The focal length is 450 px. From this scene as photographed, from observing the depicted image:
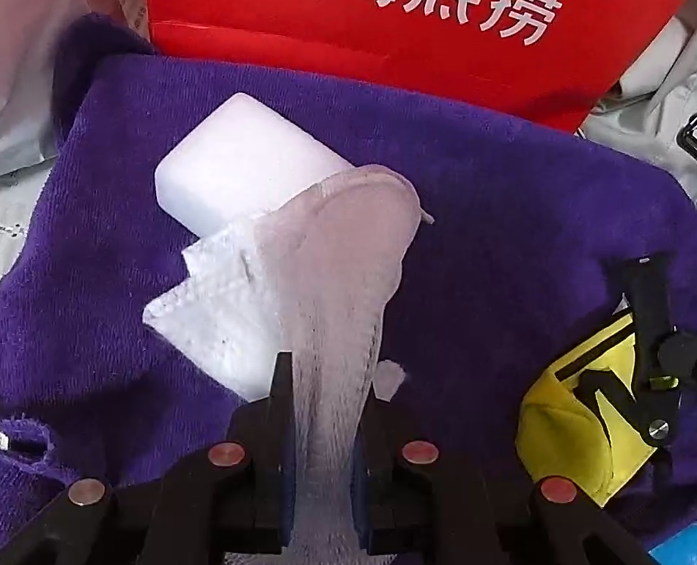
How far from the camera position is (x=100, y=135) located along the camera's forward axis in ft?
0.464

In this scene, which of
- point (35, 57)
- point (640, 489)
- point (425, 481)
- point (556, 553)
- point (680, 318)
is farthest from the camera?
point (680, 318)

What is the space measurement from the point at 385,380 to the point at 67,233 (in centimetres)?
11.7

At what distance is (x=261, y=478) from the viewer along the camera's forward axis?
7.5cm

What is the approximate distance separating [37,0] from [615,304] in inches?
11.95

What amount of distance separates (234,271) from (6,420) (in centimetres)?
8.2

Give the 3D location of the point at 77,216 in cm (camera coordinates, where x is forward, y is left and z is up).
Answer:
(13.2, 9.2, 2.1)

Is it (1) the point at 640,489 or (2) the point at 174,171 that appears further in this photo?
(1) the point at 640,489

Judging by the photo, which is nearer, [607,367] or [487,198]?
[607,367]

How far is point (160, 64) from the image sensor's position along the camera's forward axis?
15.6cm

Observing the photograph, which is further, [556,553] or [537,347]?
[537,347]

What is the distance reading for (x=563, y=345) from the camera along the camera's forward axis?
0.200 meters

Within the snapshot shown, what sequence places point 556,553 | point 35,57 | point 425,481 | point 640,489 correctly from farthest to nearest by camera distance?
point 640,489 → point 35,57 → point 425,481 → point 556,553

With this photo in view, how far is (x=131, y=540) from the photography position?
0.062 metres

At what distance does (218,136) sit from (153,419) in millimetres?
102

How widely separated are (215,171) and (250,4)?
0.069 meters

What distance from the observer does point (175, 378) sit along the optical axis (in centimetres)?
14.3

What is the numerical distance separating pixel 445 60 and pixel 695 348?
0.178 metres

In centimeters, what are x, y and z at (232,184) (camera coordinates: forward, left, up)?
(14.4, 3.8, 3.3)

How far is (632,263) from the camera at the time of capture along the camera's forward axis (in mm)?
197

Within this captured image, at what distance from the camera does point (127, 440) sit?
5.16 inches

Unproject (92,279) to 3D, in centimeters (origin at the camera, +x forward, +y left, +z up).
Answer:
(13.1, 8.3, 0.0)

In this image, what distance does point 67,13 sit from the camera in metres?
0.131
